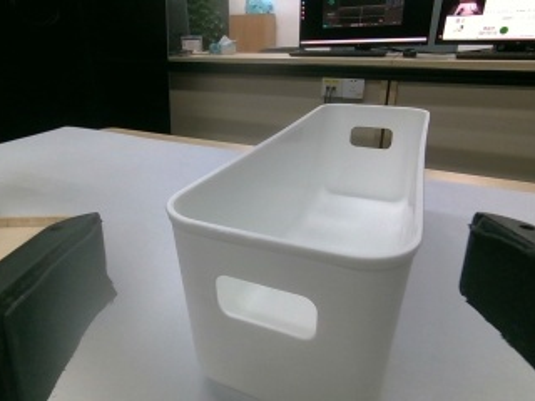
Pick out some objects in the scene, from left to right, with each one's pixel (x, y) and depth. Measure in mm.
1. computer monitor: [178, 24], 2110 mm
2. white plastic basket: [295, 256], 123 mm
3. computer monitor: [353, 24], 1698 mm
4. black keyboard: [378, 52], 1617 mm

